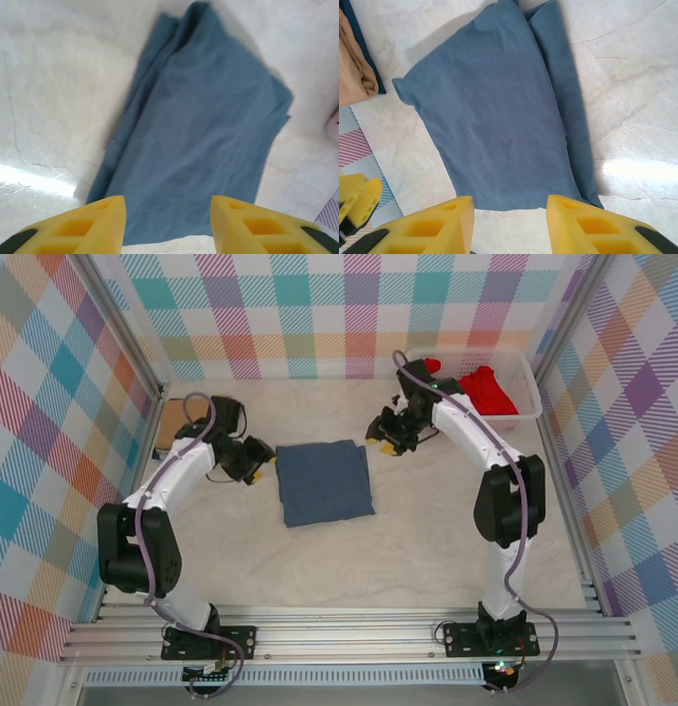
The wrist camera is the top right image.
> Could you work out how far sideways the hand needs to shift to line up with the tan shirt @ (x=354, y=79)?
274 mm left.
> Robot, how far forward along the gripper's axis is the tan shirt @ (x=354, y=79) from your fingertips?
Approximately 302 mm.
